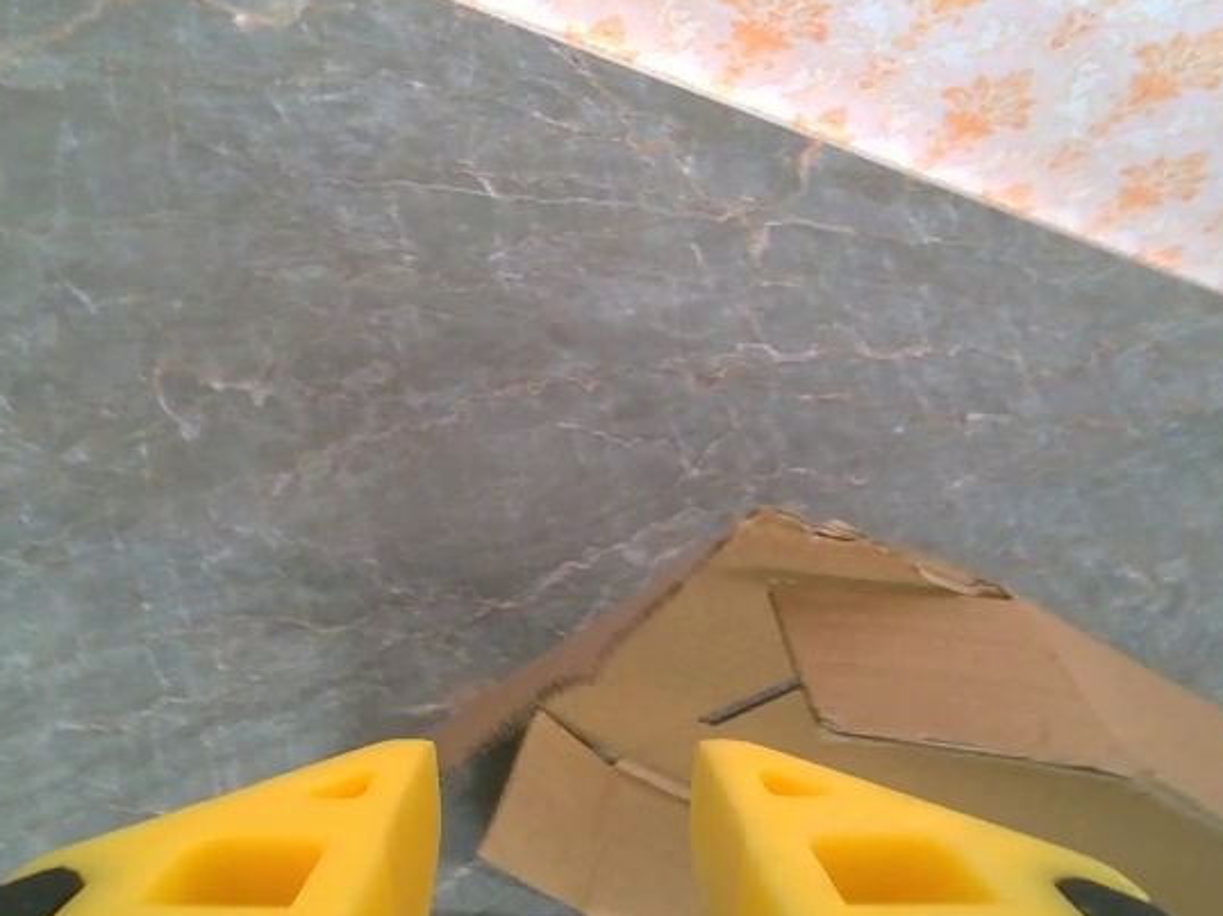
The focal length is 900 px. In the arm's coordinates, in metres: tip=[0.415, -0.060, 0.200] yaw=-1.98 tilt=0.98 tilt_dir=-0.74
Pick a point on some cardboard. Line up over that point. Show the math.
Cardboard: at (849, 653)
Spot straight below the gripper: (279, 845)
Offset right in the picture ≈ 0.069 m
Offset up in the picture ≈ 0.026 m
Picture right, in the arm's axes = (cos(yaw), sin(yaw)) = (cos(-1.98), sin(-1.98)) = (-0.398, -0.917)
Picture up, in the arm's axes = (-sin(yaw), cos(yaw)) = (0.917, -0.398)
Move = offset right × picture right + offset up × picture up = 0.069 × (-0.398, -0.917) + 0.026 × (0.917, -0.398) = (-0.004, -0.074) m
Target = tip + move = (0.415, -0.060) + (-0.004, -0.074) = (0.411, -0.134) m
Length of the move = √((-0.004)² + (-0.074)²) = 0.074 m
Lined up to begin with (within 0.02 m)? 0.074 ≥ 0.02, so no
